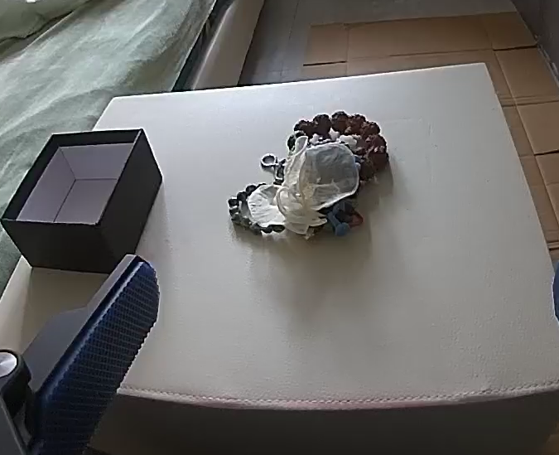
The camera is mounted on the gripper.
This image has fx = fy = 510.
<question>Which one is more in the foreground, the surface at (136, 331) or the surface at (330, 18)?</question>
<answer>the surface at (136, 331)</answer>
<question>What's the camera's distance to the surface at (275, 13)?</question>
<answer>167.3 centimetres</answer>
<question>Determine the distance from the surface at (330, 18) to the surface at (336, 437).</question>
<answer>149.7 centimetres</answer>
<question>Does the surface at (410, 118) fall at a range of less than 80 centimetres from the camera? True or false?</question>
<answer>true</answer>
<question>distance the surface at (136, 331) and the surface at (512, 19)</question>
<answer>161.3 centimetres</answer>
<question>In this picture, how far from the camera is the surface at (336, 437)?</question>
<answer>32.9 centimetres</answer>
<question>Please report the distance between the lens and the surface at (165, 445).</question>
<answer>41.3 centimetres</answer>
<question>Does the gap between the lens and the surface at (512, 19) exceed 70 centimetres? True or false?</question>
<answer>true</answer>
